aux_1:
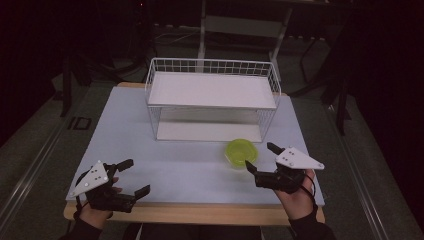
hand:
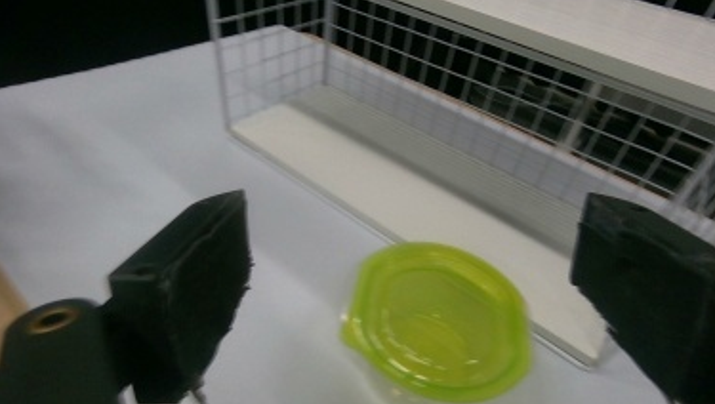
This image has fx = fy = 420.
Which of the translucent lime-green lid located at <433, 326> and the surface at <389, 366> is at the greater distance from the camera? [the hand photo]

The translucent lime-green lid located at <433, 326>.

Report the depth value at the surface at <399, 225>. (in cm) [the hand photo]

Roughly 35.7 centimeters.

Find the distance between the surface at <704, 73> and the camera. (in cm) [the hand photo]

Roughly 19.4 centimeters.

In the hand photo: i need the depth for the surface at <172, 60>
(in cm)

Roughly 57.5 centimeters.

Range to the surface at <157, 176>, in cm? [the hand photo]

Roughly 39.2 centimeters.

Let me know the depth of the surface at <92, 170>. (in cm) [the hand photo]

Roughly 38.9 centimeters.

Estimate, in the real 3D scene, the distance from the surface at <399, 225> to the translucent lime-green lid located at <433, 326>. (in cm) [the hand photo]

Roughly 12.5 centimeters.

